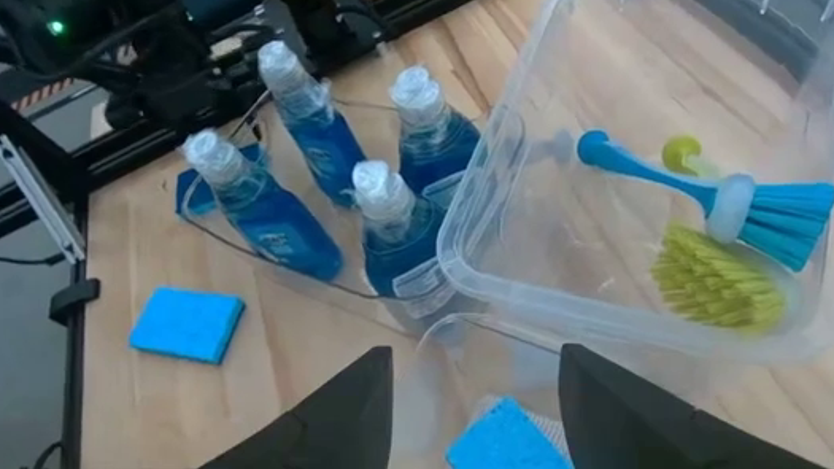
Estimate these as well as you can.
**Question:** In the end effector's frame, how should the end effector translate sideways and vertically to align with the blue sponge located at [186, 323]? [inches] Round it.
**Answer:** left by 9 inches and down by 6 inches

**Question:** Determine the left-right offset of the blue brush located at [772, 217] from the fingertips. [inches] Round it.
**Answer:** right by 5 inches

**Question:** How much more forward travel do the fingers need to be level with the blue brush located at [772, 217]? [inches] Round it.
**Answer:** 5 inches

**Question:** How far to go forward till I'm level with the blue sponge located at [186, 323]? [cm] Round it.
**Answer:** 34 centimetres

